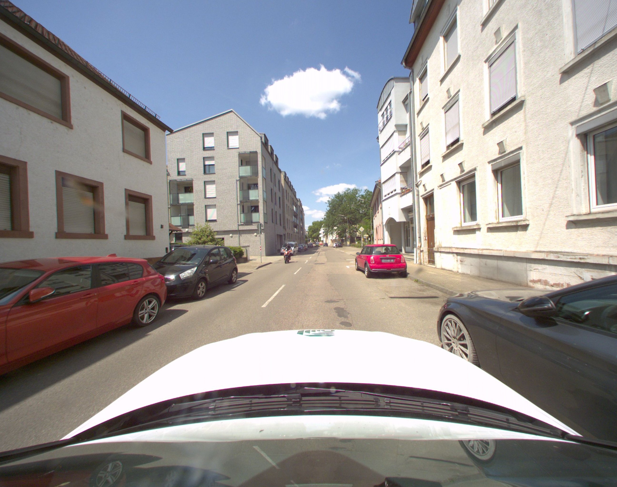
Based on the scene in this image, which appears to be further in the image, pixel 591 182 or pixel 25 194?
pixel 25 194

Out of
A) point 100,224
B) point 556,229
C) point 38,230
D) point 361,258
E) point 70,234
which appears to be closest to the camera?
point 556,229

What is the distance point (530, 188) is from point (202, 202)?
95.6 feet

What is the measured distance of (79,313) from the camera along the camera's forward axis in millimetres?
3483

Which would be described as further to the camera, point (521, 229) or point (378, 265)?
point (378, 265)

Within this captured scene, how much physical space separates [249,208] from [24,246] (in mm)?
22367

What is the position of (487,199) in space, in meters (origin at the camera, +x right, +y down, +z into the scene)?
(5.64, -1.36, 7.45)

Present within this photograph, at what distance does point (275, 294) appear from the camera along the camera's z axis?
7.20m

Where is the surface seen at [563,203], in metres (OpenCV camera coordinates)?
(5.62, -0.85, 5.19)

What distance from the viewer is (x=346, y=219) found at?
219 feet

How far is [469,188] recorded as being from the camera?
9.31 m

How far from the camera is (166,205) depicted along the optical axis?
10687mm

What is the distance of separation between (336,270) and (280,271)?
329 cm

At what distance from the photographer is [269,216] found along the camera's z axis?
30606 millimetres

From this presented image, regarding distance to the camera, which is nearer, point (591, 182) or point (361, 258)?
point (591, 182)

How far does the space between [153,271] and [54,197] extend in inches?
162

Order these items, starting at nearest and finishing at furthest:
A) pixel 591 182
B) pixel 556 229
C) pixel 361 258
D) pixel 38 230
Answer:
pixel 591 182
pixel 556 229
pixel 38 230
pixel 361 258

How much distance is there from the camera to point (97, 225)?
24.5 feet

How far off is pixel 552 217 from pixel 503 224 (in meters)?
1.34

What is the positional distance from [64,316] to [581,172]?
31.9ft

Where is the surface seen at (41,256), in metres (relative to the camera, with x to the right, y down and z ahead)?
(-6.97, 0.36, 5.93)

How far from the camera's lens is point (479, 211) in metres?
7.86

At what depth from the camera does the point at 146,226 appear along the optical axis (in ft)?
31.6
